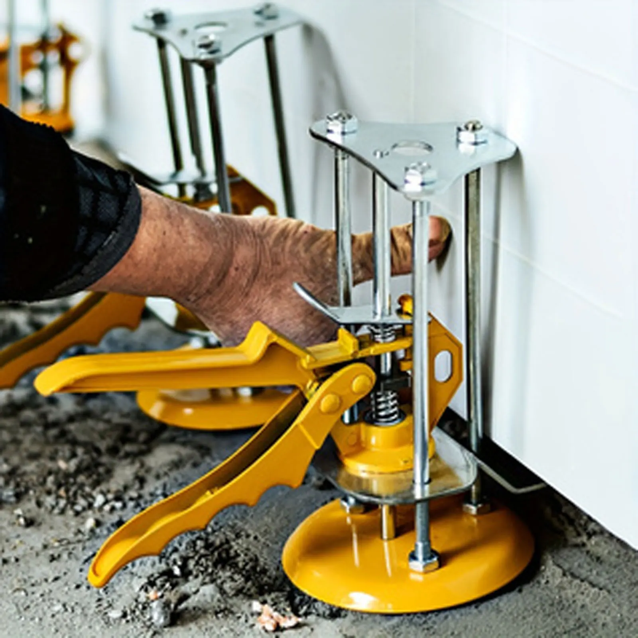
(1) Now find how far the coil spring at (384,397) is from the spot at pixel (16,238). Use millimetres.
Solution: It's about 193 millimetres.
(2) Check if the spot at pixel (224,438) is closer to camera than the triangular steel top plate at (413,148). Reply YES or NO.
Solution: NO
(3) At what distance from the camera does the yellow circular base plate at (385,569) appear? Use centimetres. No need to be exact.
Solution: Approximately 98 centimetres.
